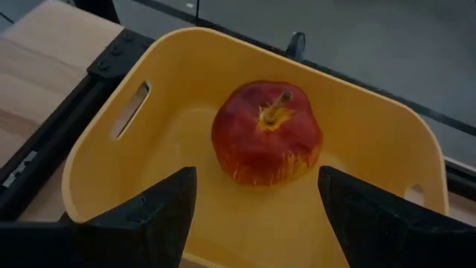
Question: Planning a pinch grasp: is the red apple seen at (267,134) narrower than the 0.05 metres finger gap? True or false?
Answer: False.

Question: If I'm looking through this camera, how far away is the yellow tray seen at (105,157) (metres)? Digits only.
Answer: 0.144

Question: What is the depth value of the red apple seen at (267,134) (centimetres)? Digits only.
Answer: 14.2

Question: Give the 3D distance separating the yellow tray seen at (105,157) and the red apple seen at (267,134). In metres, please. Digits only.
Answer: 0.098

